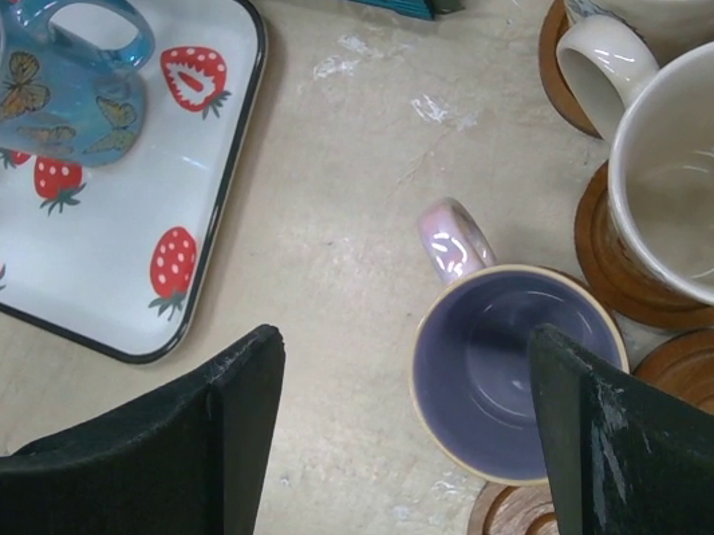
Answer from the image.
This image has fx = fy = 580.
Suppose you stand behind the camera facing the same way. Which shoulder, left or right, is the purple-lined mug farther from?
Left
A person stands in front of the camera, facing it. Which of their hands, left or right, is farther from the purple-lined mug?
Right
